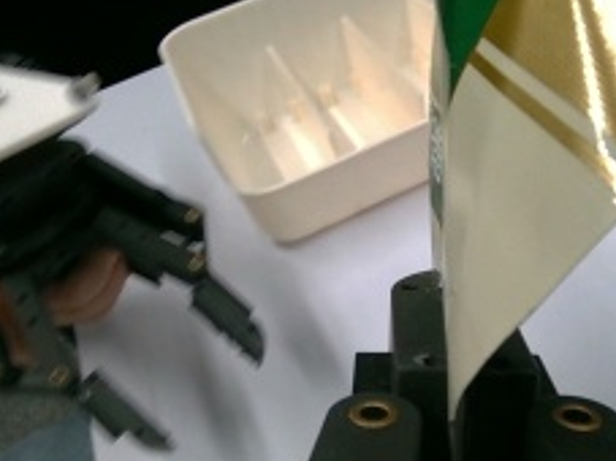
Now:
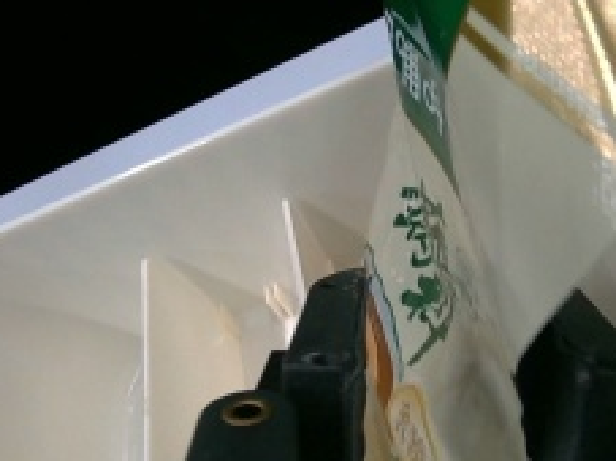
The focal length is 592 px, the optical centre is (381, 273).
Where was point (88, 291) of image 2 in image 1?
[227, 73]
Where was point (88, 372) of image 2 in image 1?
[223, 125]
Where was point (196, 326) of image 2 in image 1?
[292, 89]
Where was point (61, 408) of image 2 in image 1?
[218, 130]
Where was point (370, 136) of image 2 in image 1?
out of view
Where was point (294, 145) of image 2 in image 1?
out of view
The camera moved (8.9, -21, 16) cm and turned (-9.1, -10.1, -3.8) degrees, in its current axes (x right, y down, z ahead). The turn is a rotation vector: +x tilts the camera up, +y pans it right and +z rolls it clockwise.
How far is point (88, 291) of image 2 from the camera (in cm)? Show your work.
Same point in image 1: (227, 73)
Lens distortion: small
With the camera's turn undone = (227, 73) rotated by (9.1, 10.1, 3.8) degrees = (345, -38)
Parallax in y = -38 - 291 = -329 px
Pixels from centre = -38 - 273 = -311 px
Depth = (focal length * move down - pixels from centre * move ahead) / parallax = (592 * (-21) - (-311) * 16) / (-329) = (-12432 - (-4976)) / (-329) = -7456 / (-329) = 22.7 cm
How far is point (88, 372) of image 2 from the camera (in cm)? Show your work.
Same point in image 1: (223, 125)
Lens distortion: small
With the camera's turn undone = (223, 125) rotated by (9.1, 10.1, 3.8) degrees = (339, 19)
Parallax in y = 19 - 372 = -353 px
Pixels from centre = 19 - 273 = -254 px
Depth = (focal length * move down - pixels from centre * move ahead) / parallax = (592 * (-21) - (-254) * 16) / (-353) = (-12432 - (-4064)) / (-353) = -8368 / (-353) = 23.7 cm
